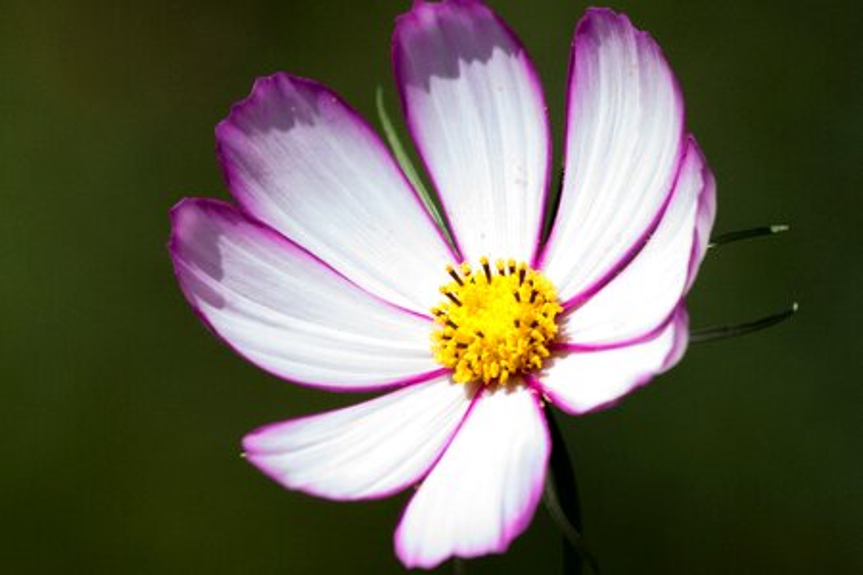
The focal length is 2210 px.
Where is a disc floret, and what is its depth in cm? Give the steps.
Pixel: (493, 321)
Edge pixels: (443, 365), (547, 278)
Size in pixels = sqrt((547 - 443)^2 + (365 - 278)^2) = 136 px
True size: about 1.5 cm
Depth = focal length * true size / size in pixels = 2210 * 1.5 / 136 = 24.4 cm
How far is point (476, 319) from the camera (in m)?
0.249
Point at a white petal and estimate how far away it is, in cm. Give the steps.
Pixel: (614, 154)
Edge pixels: (587, 296), (629, 23)
Size in pixels = sqrt((629 - 587)^2 + (296 - 23)^2) = 276 px
True size: about 3.0 cm
Depth = focal length * true size / size in pixels = 2210 * 3.0 / 276 = 24.0 cm
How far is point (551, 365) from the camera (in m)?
0.242
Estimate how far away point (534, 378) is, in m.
0.241
